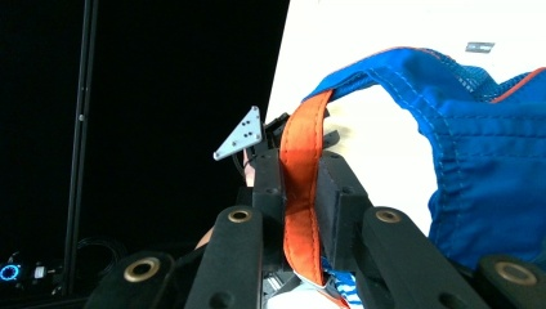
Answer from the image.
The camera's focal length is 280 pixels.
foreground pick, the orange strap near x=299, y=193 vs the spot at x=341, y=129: the orange strap near x=299, y=193
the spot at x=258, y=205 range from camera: 3.1 inches
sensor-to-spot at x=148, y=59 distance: 42.0 inches
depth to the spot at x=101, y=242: 47.0 inches
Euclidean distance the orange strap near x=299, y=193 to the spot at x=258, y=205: 1.5 inches
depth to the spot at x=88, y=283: 46.9 inches
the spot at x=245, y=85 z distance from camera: 49.3 inches
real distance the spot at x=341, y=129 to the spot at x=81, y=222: 45.4 inches
